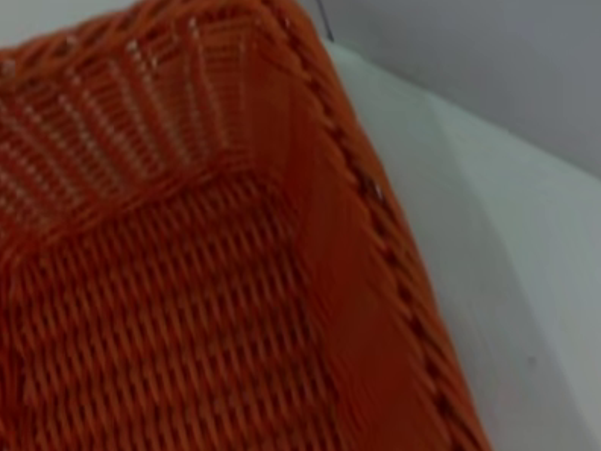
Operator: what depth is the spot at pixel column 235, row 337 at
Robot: 0.410 metres
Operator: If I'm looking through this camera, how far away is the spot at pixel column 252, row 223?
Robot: 0.434 metres
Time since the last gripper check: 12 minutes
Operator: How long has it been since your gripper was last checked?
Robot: It has been 12 minutes since the last gripper check.
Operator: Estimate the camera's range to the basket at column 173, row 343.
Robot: 0.415 metres
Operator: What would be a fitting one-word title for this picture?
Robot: Basket
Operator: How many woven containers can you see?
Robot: Just one
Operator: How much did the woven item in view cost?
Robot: Can't tell from the photo
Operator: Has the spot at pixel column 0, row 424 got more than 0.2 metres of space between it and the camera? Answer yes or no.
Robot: Yes
